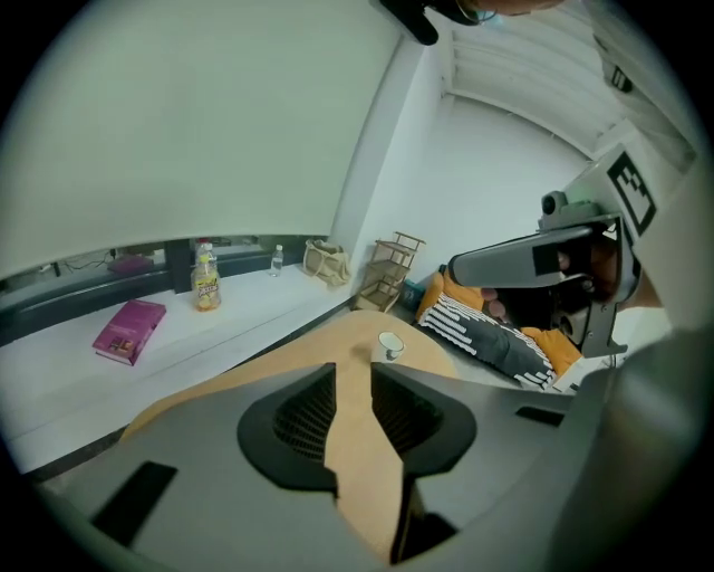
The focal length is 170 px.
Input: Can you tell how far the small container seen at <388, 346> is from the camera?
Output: 444 mm.
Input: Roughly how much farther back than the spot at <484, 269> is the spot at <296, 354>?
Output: 302 mm.
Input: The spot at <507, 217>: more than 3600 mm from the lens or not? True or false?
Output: False.
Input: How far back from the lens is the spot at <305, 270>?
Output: 1051 mm.
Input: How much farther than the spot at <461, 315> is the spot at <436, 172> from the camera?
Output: 295 mm.
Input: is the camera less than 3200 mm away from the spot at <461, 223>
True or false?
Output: True.
